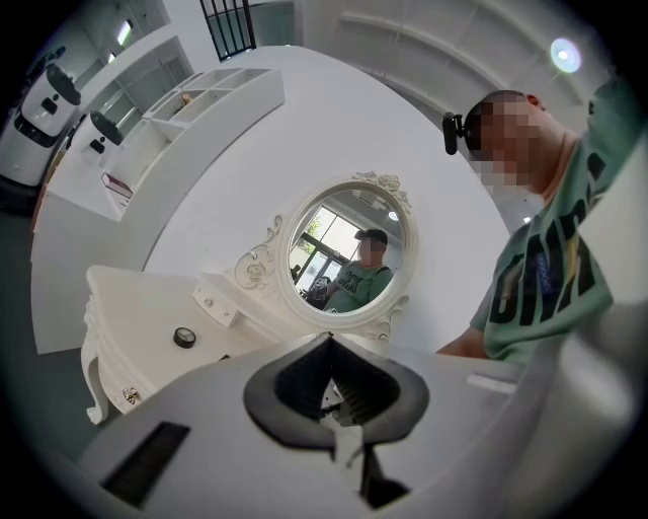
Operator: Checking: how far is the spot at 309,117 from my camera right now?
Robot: 73.5cm
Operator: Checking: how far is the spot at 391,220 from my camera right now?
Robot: 65.7cm
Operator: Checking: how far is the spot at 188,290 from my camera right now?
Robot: 41.8cm
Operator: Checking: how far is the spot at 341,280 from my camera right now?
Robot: 60.7cm
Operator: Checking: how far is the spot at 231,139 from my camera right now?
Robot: 66.0cm
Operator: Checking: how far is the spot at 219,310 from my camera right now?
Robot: 40.5cm
